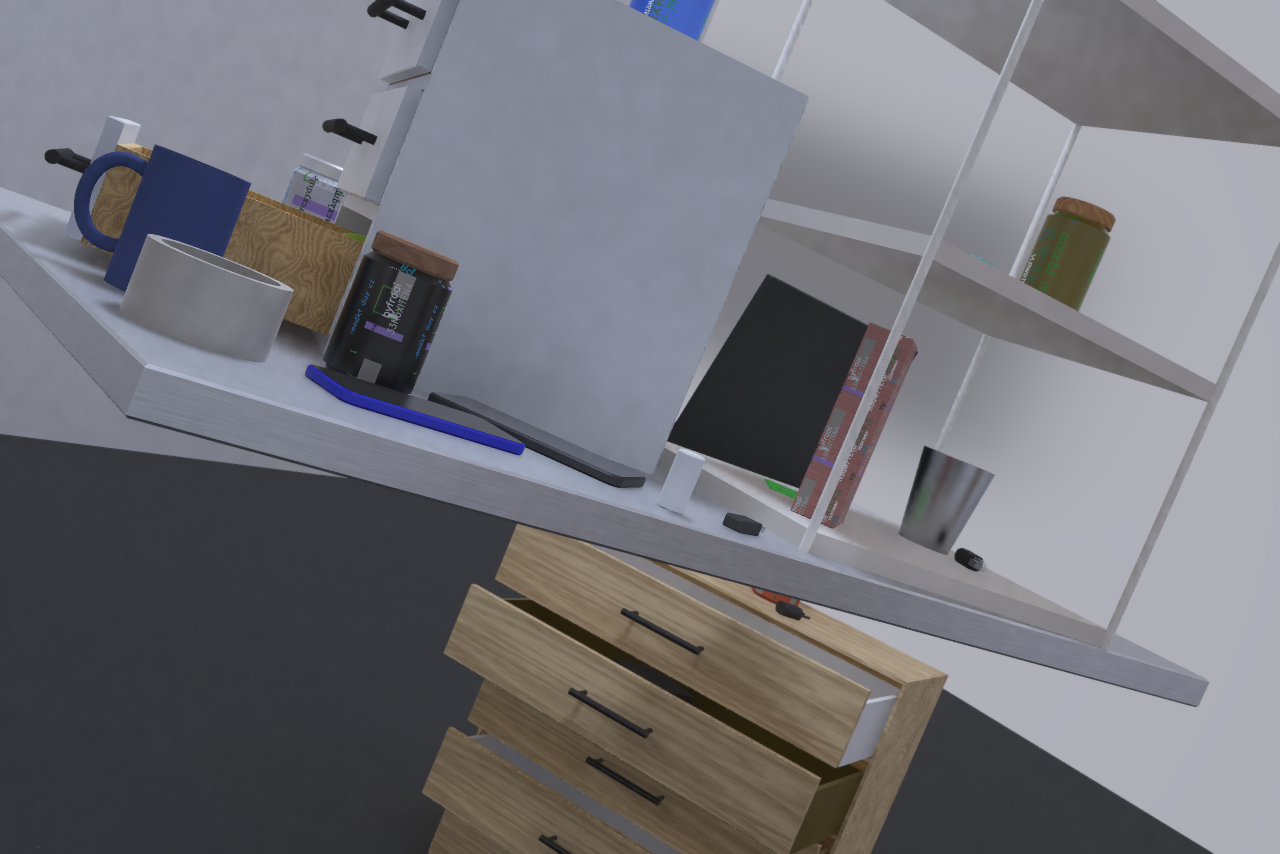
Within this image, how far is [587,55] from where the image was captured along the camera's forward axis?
41.41 inches

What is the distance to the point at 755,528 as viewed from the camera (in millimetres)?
1008

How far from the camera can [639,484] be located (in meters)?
1.010

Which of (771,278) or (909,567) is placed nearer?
(909,567)

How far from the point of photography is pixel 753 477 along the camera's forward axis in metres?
1.313

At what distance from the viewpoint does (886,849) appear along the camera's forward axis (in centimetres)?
353.3

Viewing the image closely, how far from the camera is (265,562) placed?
379.8 cm

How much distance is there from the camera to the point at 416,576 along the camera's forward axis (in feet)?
14.171

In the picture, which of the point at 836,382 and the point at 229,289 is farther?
the point at 836,382

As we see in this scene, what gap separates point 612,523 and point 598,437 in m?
0.232

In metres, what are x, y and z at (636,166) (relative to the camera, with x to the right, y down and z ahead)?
(-0.003, -0.204, 1.080)

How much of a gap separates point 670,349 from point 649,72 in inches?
8.58

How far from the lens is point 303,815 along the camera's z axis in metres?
2.387

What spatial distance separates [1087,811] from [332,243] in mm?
4534

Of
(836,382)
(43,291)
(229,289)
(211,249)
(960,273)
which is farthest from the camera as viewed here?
(836,382)

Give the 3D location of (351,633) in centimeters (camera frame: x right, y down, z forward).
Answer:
(-72.9, 52.2, 349.0)

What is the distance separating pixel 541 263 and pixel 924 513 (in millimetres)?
478

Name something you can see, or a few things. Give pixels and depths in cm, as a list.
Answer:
- jar [391, 313]: 92.5 cm
